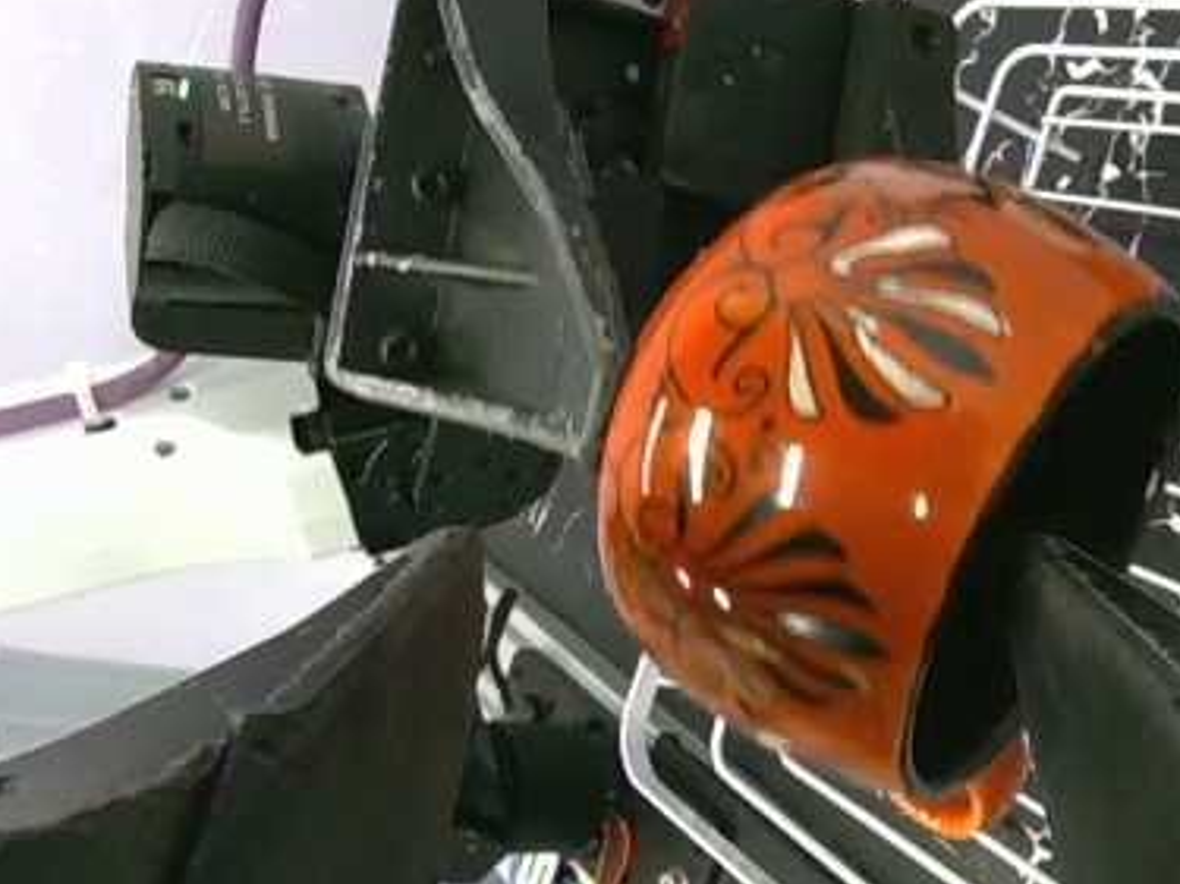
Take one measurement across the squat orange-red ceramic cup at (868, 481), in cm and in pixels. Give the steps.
Real span ≈ 7.4 cm
Edges: (749, 730), (1009, 188)
Span in the image = √((1009 − 749)² + (730 − 188)²) = 601 px
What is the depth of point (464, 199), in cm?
21.8
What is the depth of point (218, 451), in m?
0.349
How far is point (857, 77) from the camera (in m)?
0.260
